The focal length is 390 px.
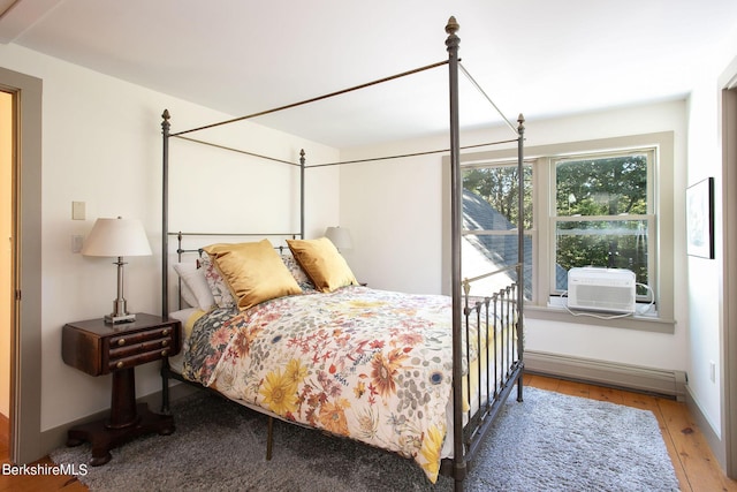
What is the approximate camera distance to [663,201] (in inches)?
116

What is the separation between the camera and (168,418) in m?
2.39

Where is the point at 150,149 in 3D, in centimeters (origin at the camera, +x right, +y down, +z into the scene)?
(-150, -67, 267)

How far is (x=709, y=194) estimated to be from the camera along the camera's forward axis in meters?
2.19

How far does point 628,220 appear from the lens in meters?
3.20

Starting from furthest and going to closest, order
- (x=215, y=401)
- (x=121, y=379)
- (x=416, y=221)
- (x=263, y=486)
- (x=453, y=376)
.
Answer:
(x=416, y=221) → (x=215, y=401) → (x=121, y=379) → (x=263, y=486) → (x=453, y=376)

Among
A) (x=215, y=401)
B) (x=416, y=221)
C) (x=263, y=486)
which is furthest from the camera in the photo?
(x=416, y=221)

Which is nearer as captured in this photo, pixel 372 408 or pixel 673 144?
pixel 372 408

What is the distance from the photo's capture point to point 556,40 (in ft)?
6.64

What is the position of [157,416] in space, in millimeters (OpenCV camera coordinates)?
(-1307, 1054, 2398)

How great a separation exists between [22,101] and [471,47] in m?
2.43

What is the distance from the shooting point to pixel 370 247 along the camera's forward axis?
4.30 meters

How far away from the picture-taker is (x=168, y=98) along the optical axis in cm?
279

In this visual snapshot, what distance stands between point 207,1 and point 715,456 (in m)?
3.43

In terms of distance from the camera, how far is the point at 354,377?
1.70 m

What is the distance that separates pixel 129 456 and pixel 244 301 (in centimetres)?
101

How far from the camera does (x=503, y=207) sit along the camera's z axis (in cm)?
373

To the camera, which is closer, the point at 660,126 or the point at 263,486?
the point at 263,486

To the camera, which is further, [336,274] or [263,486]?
[336,274]

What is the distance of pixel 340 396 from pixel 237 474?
767mm

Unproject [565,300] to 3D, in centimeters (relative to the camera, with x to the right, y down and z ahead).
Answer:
(175, 48, 343)

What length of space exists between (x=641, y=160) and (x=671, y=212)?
0.50 meters

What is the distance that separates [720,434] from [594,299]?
1.23m
